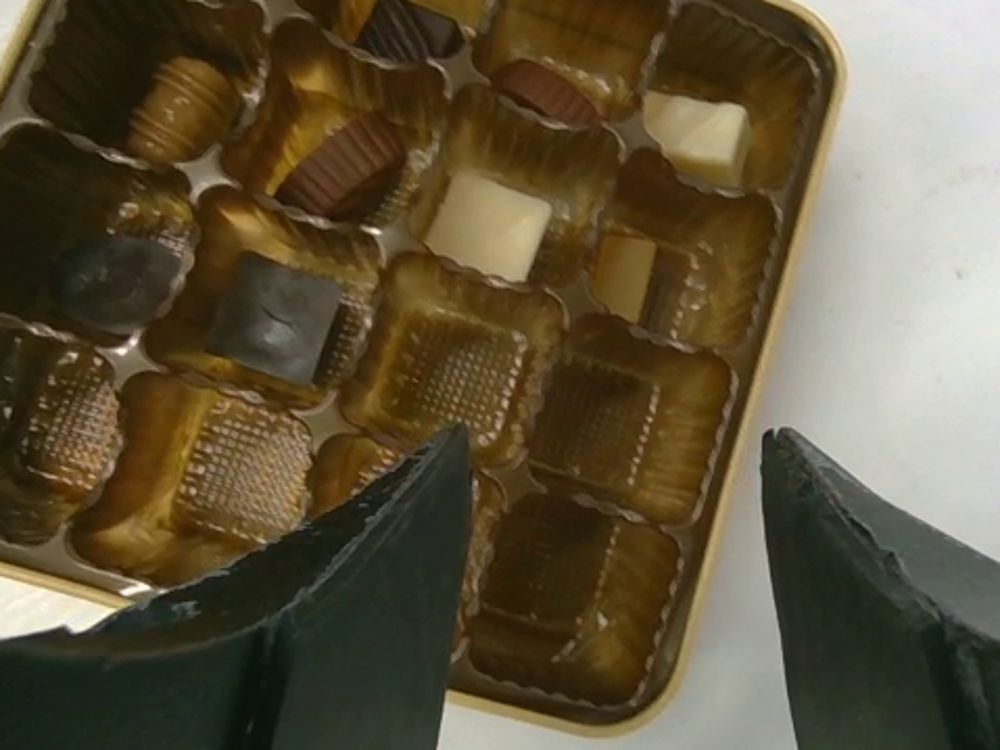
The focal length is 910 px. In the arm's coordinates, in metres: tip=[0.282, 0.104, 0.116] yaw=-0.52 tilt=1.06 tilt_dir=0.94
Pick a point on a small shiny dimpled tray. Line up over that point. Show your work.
Small shiny dimpled tray: pixel (385, 172)
Spot straight below the gripper: (547, 463)
Offset right in the image ≈ -0.044 m
Offset up in the image ≈ 0.073 m
Image right, in the arm's axes = (cos(yaw), sin(yaw)) = (cos(-0.52), sin(-0.52)) = (0.868, -0.497)
Image up, in the arm's axes = (-sin(yaw), cos(yaw)) = (0.497, 0.868)
Move = offset right × image right + offset up × image up = -0.044 × (0.868, -0.497) + 0.073 × (0.497, 0.868) = (-0.002, 0.085) m
New position = tip + move = (0.282, 0.104) + (-0.002, 0.085) = (0.280, 0.189) m
Distance to move = √((-0.002)² + 0.085²) = 0.085 m
Lined up to begin with (within 0.02 m)? 0.085 ≥ 0.02, so no
